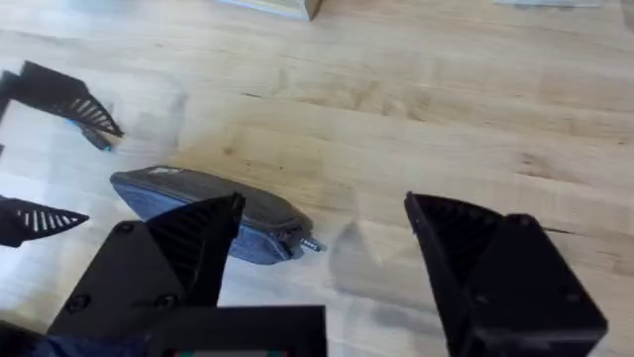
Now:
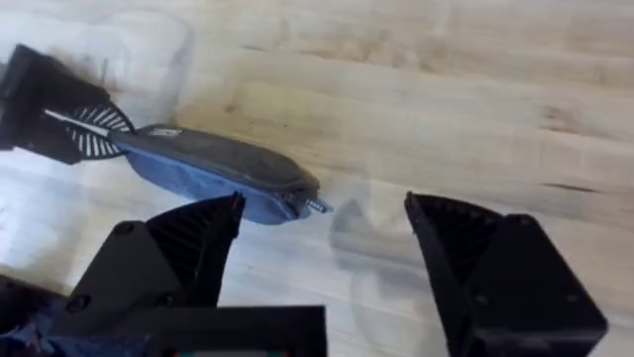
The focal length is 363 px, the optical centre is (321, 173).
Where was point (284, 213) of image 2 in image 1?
[278, 253]
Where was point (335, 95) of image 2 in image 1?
[328, 140]
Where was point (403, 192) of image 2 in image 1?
[393, 233]
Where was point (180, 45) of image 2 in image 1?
[183, 91]
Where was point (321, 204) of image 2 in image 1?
[315, 243]
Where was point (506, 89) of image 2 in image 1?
[486, 137]
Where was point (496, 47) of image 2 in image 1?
[476, 98]
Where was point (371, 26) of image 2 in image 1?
[362, 78]
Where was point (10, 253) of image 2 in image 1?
[2, 294]
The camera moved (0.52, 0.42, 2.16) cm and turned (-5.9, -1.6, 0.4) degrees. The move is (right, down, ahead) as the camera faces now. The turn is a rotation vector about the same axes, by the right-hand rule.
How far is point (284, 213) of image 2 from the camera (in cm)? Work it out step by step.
In image 1: (278, 253)
Lens distortion: small
Corrected for the turn = (278, 253) rotated by (5.9, 1.6, -0.4) degrees = (289, 215)
Disparity in x = 289 - 284 = 5 px, too small to triangulate
Estimated depth ~ 40.0 cm
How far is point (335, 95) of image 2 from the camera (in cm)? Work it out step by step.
In image 1: (328, 140)
Lens distortion: small
Corrected for the turn = (328, 140) rotated by (5.9, 1.6, -0.4) degrees = (338, 102)
Disparity in y = 102 - 95 = 7 px, too small to triangulate
Estimated depth ~ 44.6 cm
